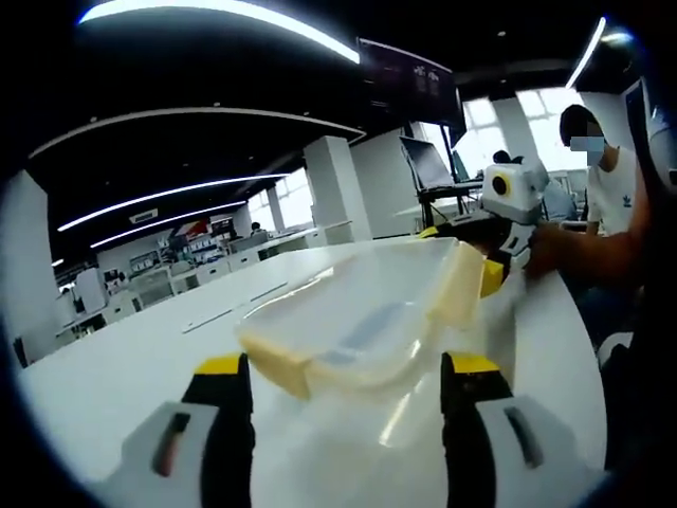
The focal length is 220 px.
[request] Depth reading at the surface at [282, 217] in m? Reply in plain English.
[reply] From where the picture was taken, the surface at [282, 217] is about 5.80m away.
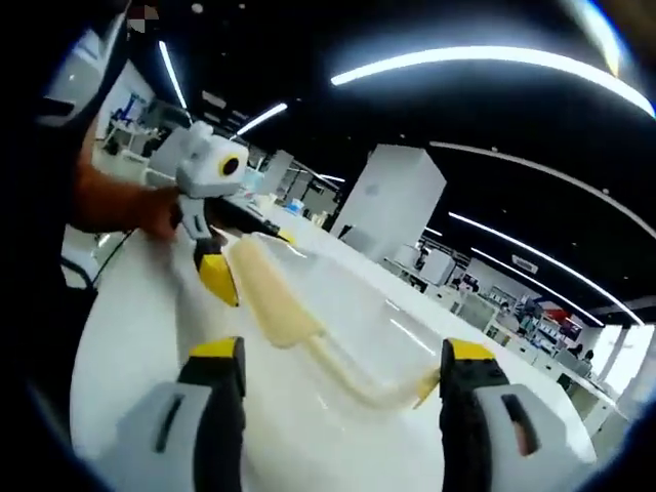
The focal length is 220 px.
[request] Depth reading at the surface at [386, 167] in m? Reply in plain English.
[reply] From where the picture was taken, the surface at [386, 167] is about 3.37m away.
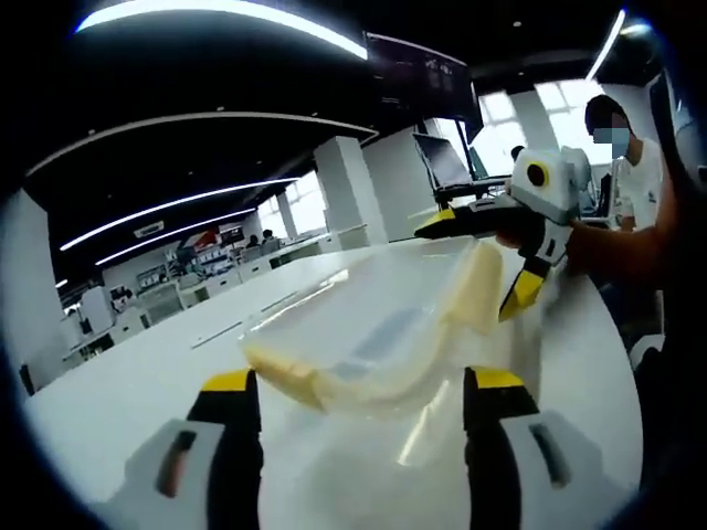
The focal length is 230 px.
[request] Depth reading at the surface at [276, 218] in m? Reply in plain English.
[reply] From where the picture was taken, the surface at [276, 218] is about 5.61m away.
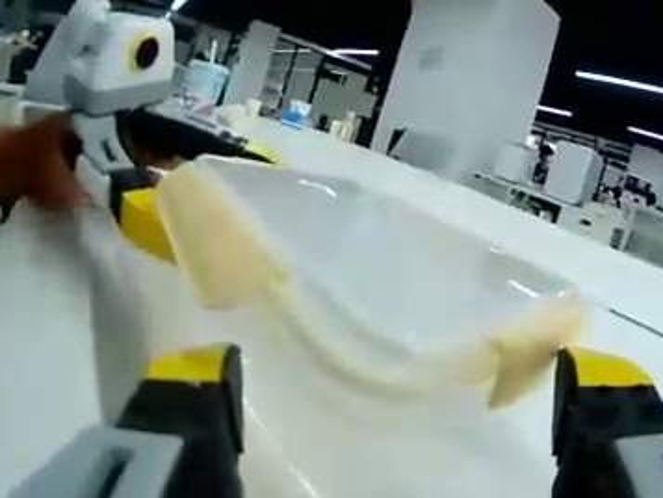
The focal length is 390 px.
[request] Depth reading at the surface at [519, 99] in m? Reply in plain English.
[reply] From where the picture was taken, the surface at [519, 99] is about 3.07m away.
